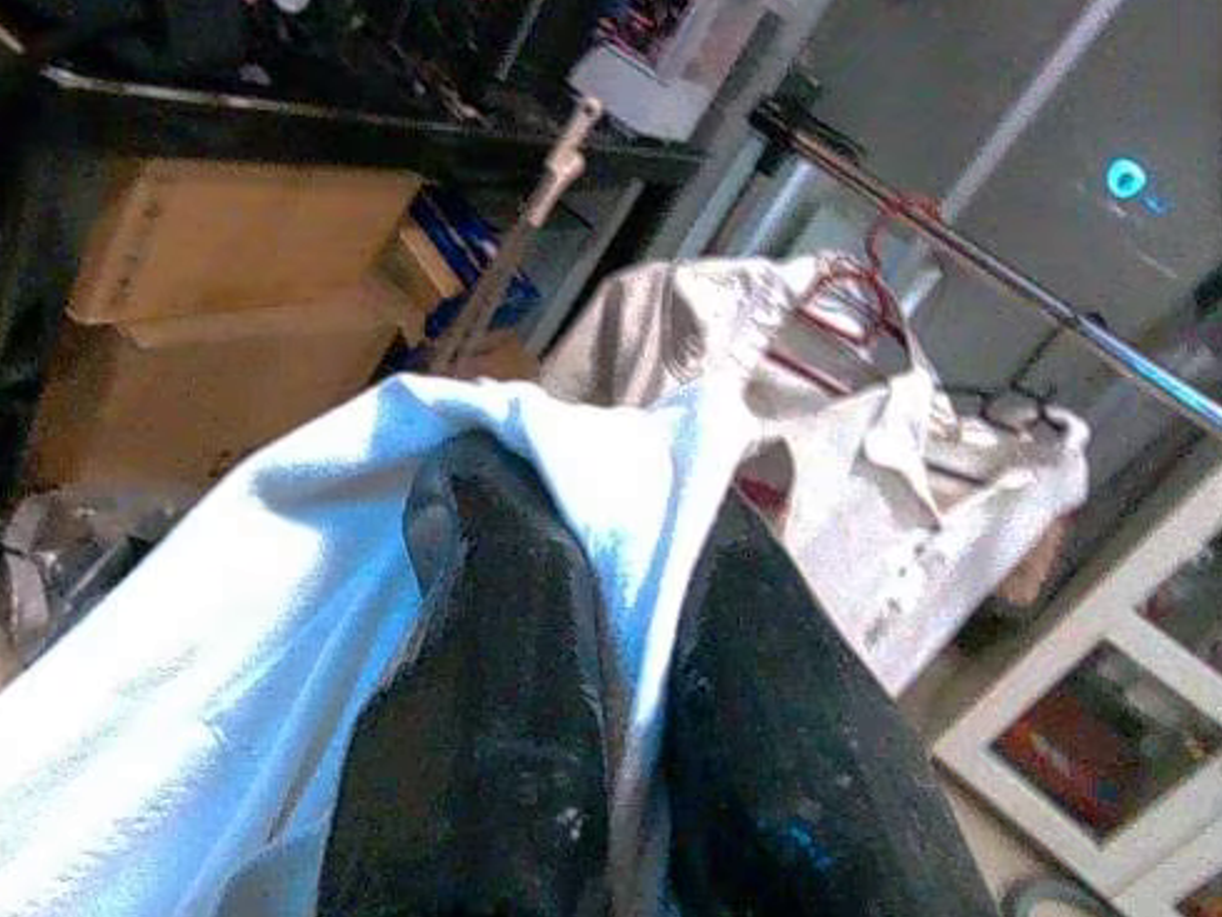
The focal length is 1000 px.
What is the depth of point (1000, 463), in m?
0.824
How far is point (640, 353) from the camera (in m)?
0.896
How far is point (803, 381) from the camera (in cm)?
92.4
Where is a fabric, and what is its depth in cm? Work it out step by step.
Location: (908, 505)
Endpoints: (655, 264), (1005, 574)
Size in the image = sqrt((1005 - 655)^2 + (574 - 264)^2) = 468 px
Real size ≈ 40.0 cm
Depth = focal length * real size / size in the image = 1000 * 40.0 / 468 = 85.5 cm
